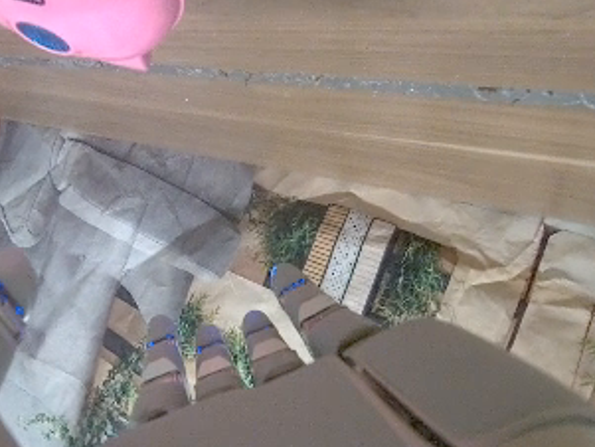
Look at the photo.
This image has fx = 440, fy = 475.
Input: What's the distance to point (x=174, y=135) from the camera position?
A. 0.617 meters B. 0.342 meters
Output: A
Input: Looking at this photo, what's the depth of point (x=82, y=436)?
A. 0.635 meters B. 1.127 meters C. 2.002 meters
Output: A
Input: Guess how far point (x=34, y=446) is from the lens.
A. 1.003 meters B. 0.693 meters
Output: B
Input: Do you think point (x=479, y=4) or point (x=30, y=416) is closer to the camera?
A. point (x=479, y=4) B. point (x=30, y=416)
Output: A
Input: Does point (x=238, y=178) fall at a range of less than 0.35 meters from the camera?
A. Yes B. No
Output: B
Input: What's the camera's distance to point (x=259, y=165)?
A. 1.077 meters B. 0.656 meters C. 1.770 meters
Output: B
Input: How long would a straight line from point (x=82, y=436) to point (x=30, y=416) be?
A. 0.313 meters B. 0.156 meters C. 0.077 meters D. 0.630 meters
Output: B
